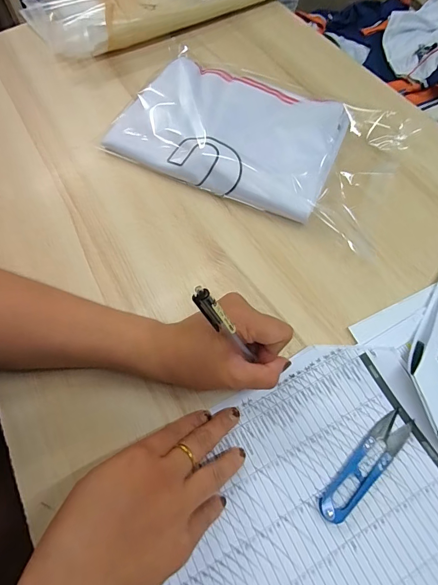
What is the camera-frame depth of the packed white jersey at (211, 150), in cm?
44.3
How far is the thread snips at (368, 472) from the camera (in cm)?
27.6
